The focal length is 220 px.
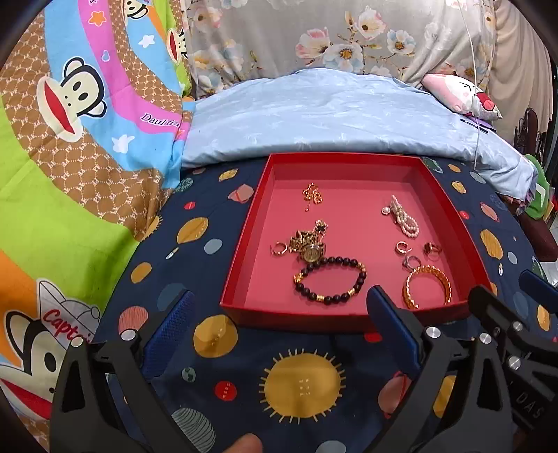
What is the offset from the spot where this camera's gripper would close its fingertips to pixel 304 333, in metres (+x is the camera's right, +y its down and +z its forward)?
(0.022, 0.060, 0.042)

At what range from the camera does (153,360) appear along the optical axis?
6.2 centimetres

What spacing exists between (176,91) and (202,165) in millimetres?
383

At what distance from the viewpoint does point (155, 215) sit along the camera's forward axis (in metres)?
0.33

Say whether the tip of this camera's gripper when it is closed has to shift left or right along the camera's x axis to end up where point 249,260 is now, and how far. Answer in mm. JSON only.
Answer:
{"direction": "left", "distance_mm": 30}

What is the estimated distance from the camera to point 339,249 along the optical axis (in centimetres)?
23.3

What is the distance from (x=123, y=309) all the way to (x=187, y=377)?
12.4 cm

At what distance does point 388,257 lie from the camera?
216 millimetres

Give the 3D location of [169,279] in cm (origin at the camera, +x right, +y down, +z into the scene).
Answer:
(-13.1, 6.4, 22.6)

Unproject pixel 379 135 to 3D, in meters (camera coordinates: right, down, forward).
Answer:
(0.204, -0.185, 0.376)

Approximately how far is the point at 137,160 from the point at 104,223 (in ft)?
0.53

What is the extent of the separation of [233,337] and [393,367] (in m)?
0.15

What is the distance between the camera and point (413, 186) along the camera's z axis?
11.55 inches

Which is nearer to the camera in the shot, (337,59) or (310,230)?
(310,230)

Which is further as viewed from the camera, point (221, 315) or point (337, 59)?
point (337, 59)

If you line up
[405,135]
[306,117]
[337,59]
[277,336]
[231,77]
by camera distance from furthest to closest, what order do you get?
[231,77] → [337,59] → [306,117] → [405,135] → [277,336]

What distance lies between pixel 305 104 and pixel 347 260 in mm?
532

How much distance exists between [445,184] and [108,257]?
560 mm

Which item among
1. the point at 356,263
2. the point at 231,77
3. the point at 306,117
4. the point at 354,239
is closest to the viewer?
the point at 356,263

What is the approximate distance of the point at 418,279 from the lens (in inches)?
7.47

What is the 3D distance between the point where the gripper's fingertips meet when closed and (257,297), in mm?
83

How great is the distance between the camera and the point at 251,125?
0.45 metres

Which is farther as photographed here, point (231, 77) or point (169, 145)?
point (231, 77)

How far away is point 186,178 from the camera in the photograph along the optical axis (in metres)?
0.41

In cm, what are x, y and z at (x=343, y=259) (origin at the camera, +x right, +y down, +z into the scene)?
(6.7, 3.5, 21.8)

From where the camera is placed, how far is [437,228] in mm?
224

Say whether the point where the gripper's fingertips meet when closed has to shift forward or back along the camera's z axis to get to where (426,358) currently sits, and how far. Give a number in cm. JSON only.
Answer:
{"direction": "back", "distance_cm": 7.6}
